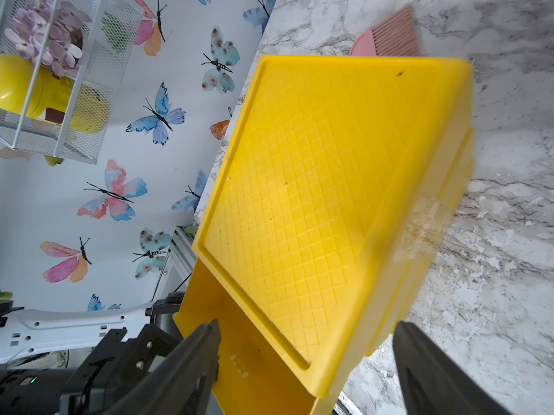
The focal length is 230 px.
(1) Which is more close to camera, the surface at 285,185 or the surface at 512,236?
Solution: the surface at 285,185
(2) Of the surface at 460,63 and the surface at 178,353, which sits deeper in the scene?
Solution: the surface at 460,63
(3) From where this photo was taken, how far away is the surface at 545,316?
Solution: 0.216 m
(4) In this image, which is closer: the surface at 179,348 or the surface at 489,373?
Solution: the surface at 179,348
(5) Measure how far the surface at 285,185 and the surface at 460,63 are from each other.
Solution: 0.132 m
